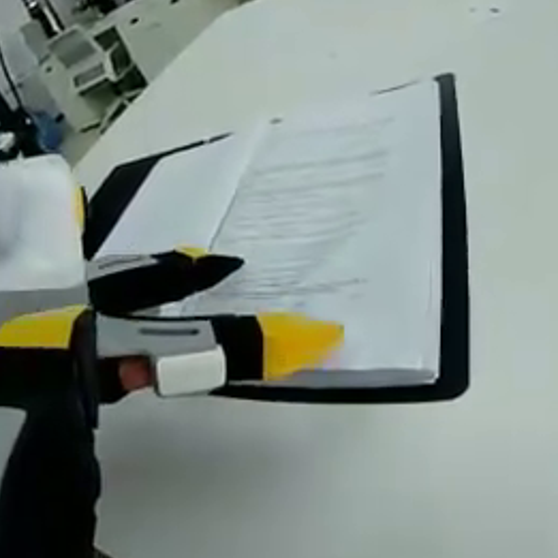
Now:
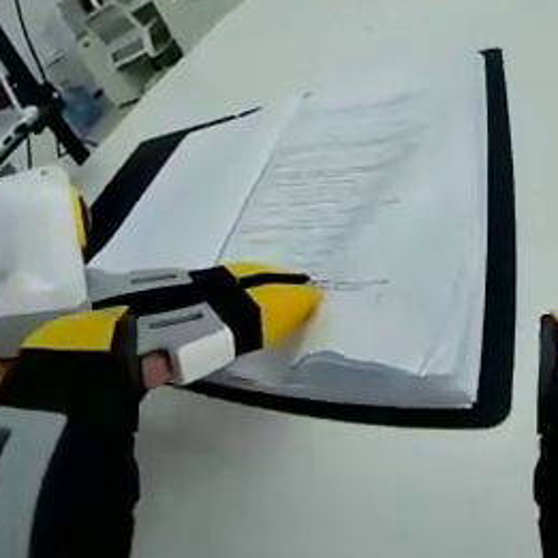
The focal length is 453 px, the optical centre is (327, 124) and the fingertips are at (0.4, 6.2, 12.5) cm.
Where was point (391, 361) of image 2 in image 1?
[363, 348]
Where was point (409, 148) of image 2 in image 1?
[373, 166]
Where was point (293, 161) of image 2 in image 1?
[264, 180]
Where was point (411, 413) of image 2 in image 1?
[381, 392]
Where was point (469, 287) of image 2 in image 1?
[428, 283]
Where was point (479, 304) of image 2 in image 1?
[438, 297]
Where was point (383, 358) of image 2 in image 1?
[356, 346]
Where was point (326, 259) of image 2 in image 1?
[299, 265]
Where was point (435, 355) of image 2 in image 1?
[401, 341]
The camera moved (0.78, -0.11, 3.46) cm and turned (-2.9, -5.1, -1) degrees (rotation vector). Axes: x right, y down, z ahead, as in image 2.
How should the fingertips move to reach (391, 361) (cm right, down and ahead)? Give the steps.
Match in image 1: (363, 348)
Lens distortion: noticeable, but triangulation still works here
Without the rotation = (363, 348) rotated by (2.9, 5.1, 1) degrees = (399, 323)
Disparity in y = 323 - 361 = -38 px
Pixels from centre = 323 - 124 = 199 px
Depth = (focal length * move down - pixels from centre * move ahead) / disparity = (453 * (-0.11) - 199 * 3.46) / (-38) = (-49.83 - 688.54) / (-38) = -738.37 / (-38) = 19.4 cm
Right of the camera ~ 3.0 cm
Down from the camera ~ 11.3 cm
Offset = (right, down, depth) - fingertips = (3.0, 11.3, 19.4) - (0.4, 6.2, 12.5) = (2.6, 5.1, 6.9) cm
Between the fingers? no
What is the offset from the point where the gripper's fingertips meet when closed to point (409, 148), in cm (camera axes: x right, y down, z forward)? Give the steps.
Match in image 1: (373, 166)
Lens distortion: small
Without the rotation = (373, 166) rotated by (2.9, 5.1, 1) degrees = (413, 145)
Disparity in x = 413 - 409 = 4 px, too small to triangulate
Depth by eye ~ 31.8 cm
Right of the camera = (x - centre x) * depth / focal length = (409 - 327) * 31.8 / 453 = 5.8 cm
Down from the camera = (y - centre y) * depth / focal length = (148 - 124) * 31.8 / 453 = 1.7 cm
Offset = (right, down, depth) - fingertips = (5.8, 1.7, 31.8) - (0.4, 6.2, 12.5) = (5.4, -4.5, 19.3) cm
Between the fingers? no
